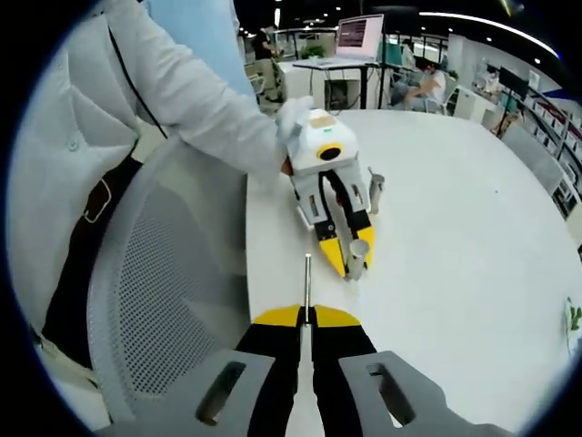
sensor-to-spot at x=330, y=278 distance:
23.1 cm
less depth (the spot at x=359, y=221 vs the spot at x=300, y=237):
the spot at x=359, y=221
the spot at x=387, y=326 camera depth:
18.3 cm
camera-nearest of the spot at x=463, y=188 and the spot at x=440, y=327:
the spot at x=440, y=327
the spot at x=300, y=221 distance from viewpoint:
29.1 cm
